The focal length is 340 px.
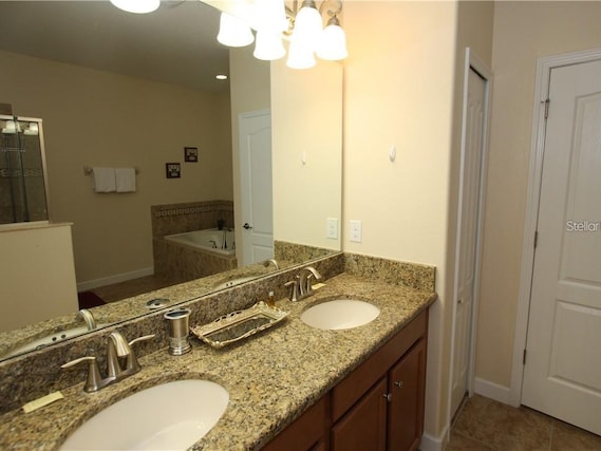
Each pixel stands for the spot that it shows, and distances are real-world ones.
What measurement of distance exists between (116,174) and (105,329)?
0.47m

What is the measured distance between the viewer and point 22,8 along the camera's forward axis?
0.88 m

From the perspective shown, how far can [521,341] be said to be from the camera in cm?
219

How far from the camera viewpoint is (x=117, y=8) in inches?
41.2

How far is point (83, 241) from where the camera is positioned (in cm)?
99

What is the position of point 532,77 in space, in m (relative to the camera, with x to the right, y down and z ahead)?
(1.32, -0.84, 1.99)

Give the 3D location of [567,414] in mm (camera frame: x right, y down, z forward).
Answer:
(1596, 1132, 2104)

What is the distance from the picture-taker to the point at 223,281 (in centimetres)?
139

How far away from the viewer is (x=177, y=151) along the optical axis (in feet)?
3.97

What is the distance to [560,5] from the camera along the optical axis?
1870 millimetres

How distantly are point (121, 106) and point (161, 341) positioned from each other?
77cm

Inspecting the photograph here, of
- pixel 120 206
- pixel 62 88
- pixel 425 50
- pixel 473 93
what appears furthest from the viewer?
pixel 473 93

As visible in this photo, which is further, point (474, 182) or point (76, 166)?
point (474, 182)

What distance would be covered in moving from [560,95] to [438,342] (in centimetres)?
150

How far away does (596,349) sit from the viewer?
1.97 m

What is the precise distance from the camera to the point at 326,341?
1195 mm

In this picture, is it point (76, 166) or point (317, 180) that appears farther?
point (317, 180)

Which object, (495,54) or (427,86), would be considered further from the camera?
(495,54)

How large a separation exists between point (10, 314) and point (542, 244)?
2.48m

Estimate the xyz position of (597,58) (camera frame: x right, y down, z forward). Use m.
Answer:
(1.52, -0.86, 1.81)

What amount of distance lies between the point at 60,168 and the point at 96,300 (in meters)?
0.41

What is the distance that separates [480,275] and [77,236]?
2.24 meters

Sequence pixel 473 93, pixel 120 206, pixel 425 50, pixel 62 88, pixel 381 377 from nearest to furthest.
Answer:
pixel 62 88 → pixel 120 206 → pixel 381 377 → pixel 425 50 → pixel 473 93
